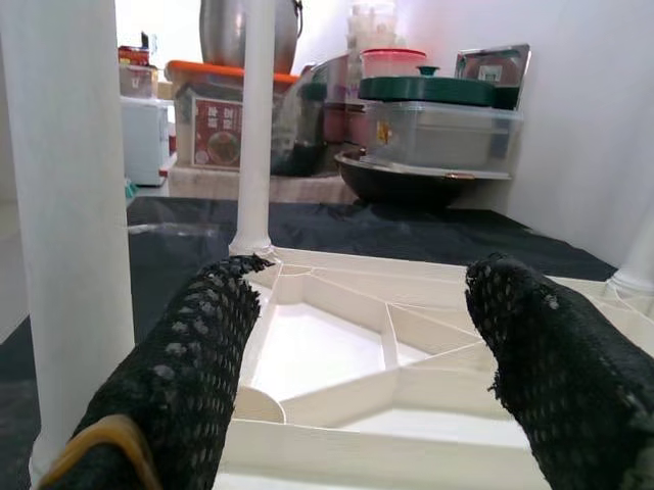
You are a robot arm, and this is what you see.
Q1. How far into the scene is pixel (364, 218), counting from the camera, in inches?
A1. 33.8in.

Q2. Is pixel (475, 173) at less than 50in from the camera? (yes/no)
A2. Yes.

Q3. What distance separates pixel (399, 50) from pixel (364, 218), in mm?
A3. 739mm.

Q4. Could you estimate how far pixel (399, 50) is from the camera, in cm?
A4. 131.4cm.

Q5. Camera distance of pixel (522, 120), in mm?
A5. 955mm.

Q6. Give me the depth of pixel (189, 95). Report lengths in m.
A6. 1.201m.

